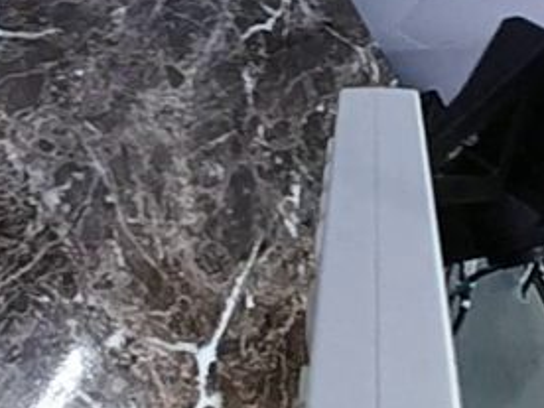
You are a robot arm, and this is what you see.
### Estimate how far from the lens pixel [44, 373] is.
12.3 in.

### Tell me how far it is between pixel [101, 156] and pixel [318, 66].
10.6 in.

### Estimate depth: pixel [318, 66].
23.0 in.

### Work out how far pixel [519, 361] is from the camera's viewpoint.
31.2 in.

